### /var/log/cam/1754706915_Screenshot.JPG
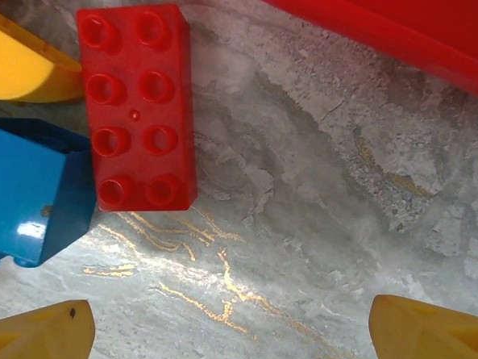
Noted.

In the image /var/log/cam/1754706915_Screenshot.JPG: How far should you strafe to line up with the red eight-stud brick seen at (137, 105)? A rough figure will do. The TCP must translate sideways to align with the red eight-stud brick seen at (137, 105), by 3 centimetres to the left.
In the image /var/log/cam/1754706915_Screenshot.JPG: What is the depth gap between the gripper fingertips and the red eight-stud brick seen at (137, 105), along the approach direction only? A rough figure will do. Counting only the direction the gripper points, the red eight-stud brick seen at (137, 105) is ahead of the jaw tips by 3 centimetres.
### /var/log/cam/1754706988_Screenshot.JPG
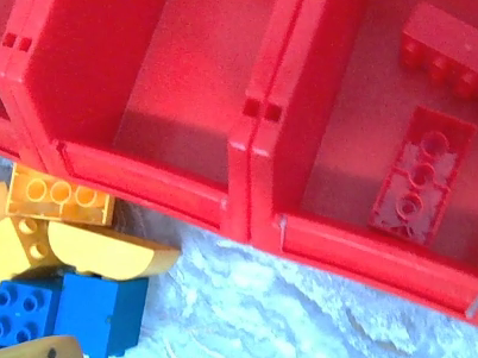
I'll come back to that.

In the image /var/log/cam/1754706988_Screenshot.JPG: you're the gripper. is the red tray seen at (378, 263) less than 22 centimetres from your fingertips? yes
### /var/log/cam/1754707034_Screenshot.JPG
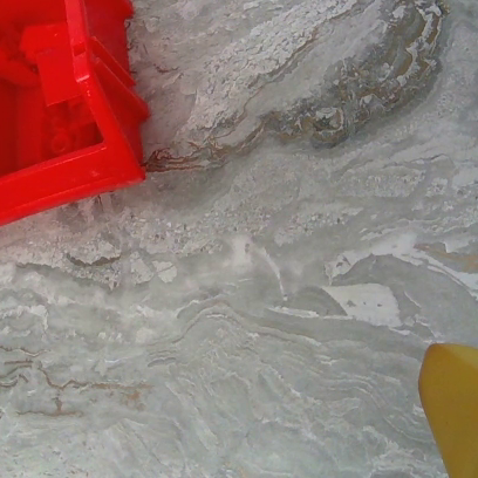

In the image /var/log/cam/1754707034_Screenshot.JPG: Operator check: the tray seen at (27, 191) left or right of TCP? Compared with the jaws, the tray seen at (27, 191) is off to the left.
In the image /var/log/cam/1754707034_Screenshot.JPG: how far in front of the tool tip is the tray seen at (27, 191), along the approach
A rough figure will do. Moving straight along its axis, the tool tip reaches the level of the tray seen at (27, 191) after 17 centimetres.
